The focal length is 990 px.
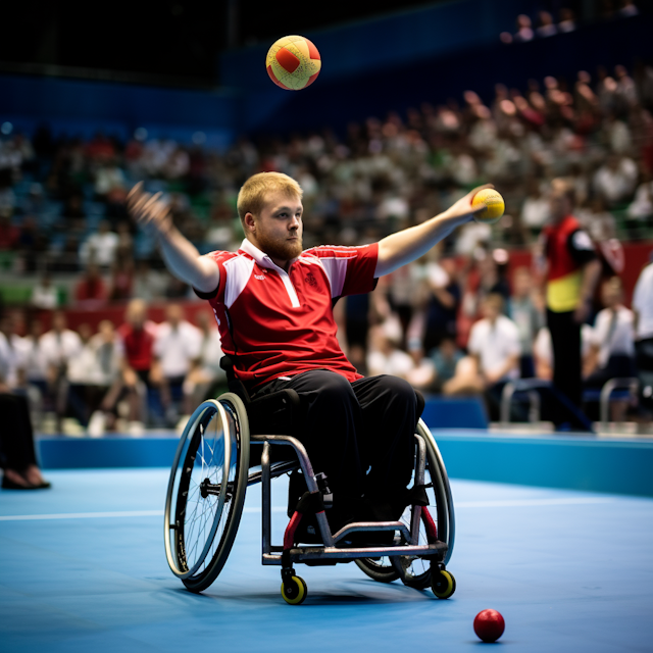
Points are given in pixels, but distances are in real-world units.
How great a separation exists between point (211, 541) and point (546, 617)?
3.18ft

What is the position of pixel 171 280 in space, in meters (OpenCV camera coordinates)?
(-2.09, -0.63, 13.37)

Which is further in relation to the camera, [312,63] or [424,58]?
[424,58]

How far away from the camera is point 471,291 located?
934 cm

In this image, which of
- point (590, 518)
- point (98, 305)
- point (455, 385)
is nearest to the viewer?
point (590, 518)

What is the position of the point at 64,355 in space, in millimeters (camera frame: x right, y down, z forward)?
(-2881, 320, 10883)

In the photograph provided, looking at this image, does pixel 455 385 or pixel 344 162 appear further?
pixel 344 162

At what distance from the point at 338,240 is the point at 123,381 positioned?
12.9 ft

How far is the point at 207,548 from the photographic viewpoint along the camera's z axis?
2.92 meters

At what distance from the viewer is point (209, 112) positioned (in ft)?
68.9

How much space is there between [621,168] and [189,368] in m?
4.87

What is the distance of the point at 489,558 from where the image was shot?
3.65 metres

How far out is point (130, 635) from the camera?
2404 mm

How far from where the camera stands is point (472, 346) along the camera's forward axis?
8.43 metres

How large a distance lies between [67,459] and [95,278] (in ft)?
17.6

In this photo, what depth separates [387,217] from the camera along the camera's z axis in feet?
41.8

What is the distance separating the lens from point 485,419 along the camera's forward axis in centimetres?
795

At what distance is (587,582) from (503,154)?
32.4ft

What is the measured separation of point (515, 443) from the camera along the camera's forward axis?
21.9 feet

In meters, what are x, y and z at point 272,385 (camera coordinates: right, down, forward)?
(-0.16, 0.18, 3.00)

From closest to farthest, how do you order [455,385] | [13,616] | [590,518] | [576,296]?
[13,616]
[590,518]
[576,296]
[455,385]

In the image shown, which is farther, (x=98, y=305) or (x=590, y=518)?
(x=98, y=305)

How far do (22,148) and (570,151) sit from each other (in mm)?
9860
